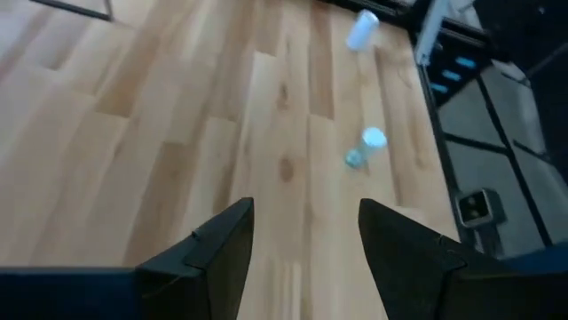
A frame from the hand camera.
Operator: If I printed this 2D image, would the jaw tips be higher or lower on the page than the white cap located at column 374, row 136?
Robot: The jaw tips are lower in the 2D image.
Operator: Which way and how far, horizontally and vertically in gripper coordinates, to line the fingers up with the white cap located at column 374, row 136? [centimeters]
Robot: Move the gripper 9.7 centimeters right and 3.4 centimeters down.
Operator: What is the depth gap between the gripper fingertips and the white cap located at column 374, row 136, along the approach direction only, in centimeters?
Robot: About 24.5 centimeters, forward only.
